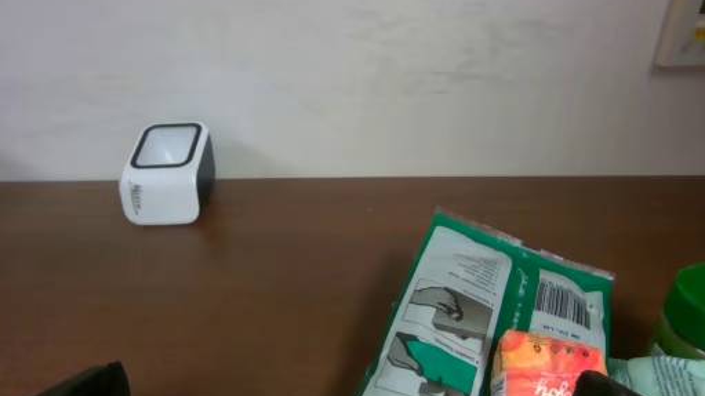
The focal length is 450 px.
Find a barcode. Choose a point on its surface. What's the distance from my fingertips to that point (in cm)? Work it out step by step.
Where the fingertips would meet: at (337, 394), depth ≈ 9.5 cm
Barcode: at (560, 302), depth ≈ 30.2 cm
Forward = object depth − fingertip depth = 30.2 − 9.5 = 20.7 cm
Right of the fingertips ≈ 15.1 cm
Down from the fingertips ≈ 1.4 cm
Straight-line distance = √(forward² + right² + down²) = √(20.7² + 15.1² + 1.4²) = 25.7 cm
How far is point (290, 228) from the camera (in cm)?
51.0
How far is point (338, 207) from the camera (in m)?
0.547
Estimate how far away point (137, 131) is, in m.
0.621
